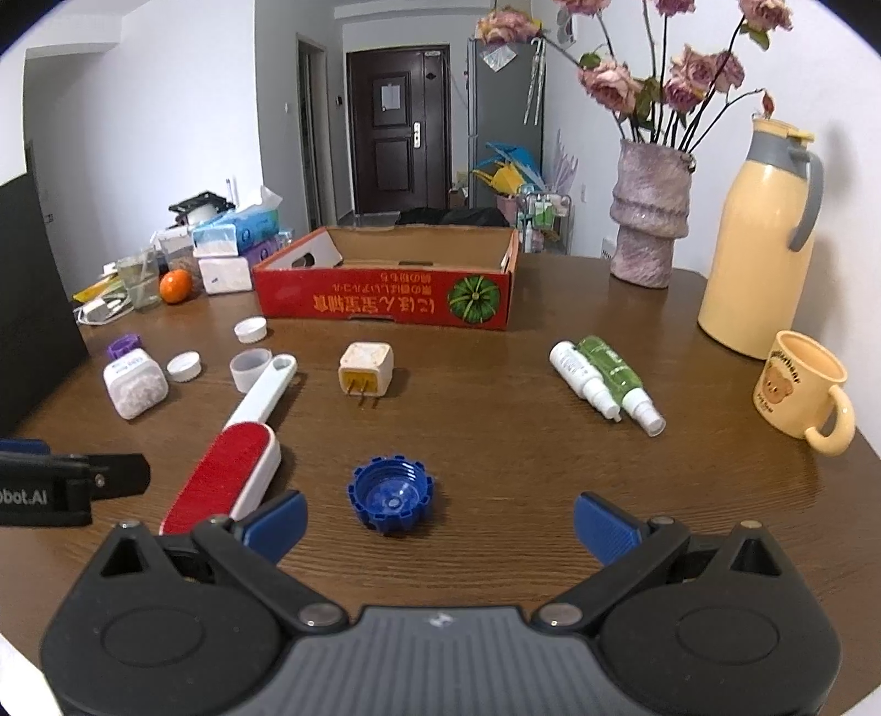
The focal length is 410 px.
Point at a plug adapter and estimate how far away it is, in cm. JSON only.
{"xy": [366, 370], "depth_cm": 35.5}
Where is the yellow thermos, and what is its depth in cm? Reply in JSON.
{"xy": [763, 243], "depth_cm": 35.7}
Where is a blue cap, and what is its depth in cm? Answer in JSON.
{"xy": [392, 493], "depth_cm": 27.6}
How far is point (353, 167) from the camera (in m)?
4.318
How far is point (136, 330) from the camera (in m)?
0.535
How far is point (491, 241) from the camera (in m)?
0.628
